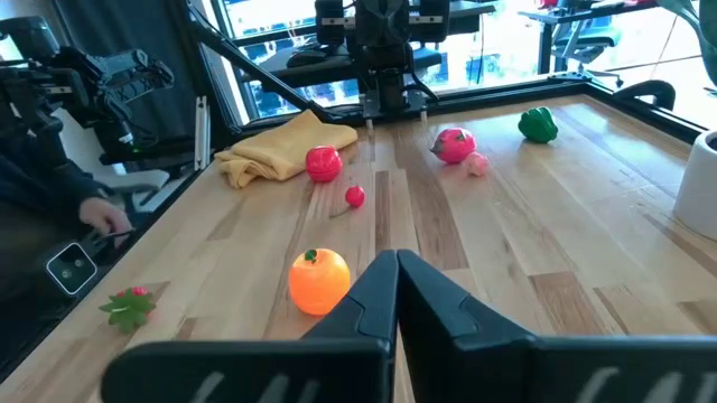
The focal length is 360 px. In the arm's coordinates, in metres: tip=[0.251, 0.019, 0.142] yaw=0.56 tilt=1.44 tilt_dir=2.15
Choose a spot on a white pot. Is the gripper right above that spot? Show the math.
White pot: at (696, 206)
Going straight down, the gripper lands: below the picture
Error right in the picture: about 0.279 m
Error up in the picture: about 0.203 m
Picture right, in the arm's axes = (cos(yaw), sin(yaw)) = (cos(0.56), sin(0.56)) = (0.847, 0.531)
Picture up, in the arm's axes = (-sin(yaw), cos(yaw)) = (-0.531, 0.847)
Move = error right * picture right + error up * picture up = 0.279 * (0.847, 0.531) + 0.203 * (-0.531, 0.847) = (0.129, 0.320) m
Target = tip + move = (0.251, 0.019) + (0.129, 0.320) = (0.380, 0.339) m
Length of the move = sqrt(0.129^2 + 0.320^2) = 0.345 m
Lined up (within 0.02 m)? 0.345 >= 0.02, so no
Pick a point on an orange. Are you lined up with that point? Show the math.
Orange: at (319, 278)
Going straight down, the gripper lands: below the picture
Error right in the picture: about -0.064 m
Error up in the picture: about 0.145 m
Picture right, in the arm's axes = (cos(yaw), sin(yaw)) = (cos(0.56), sin(0.56)) = (0.847, 0.531)
Picture up, in the arm's axes = (-sin(yaw), cos(yaw)) = (-0.531, 0.847)
Move = error right * picture right + error up * picture up = -0.064 * (0.847, 0.531) + 0.145 * (-0.531, 0.847) = (-0.131, 0.089) m
Target = tip + move = (0.251, 0.019) + (-0.131, 0.089) = (0.120, 0.108) m
Length of the move = sqrt((-0.131)^2 + 0.089^2) = 0.158 m
Lined up (within 0.02 m)? 0.158 >= 0.02, so no
